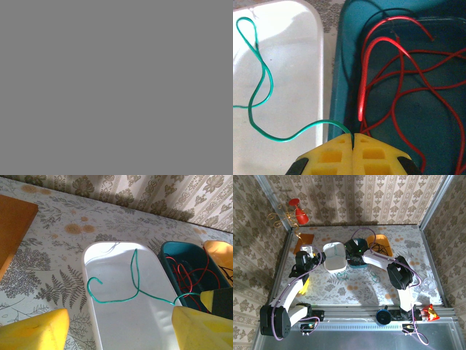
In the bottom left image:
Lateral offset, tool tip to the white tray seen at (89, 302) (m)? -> left 0.044
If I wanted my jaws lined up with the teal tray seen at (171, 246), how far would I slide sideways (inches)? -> right 5.3
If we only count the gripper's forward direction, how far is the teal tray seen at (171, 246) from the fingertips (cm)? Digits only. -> 27.8
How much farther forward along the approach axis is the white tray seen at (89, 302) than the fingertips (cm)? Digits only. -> 9.3
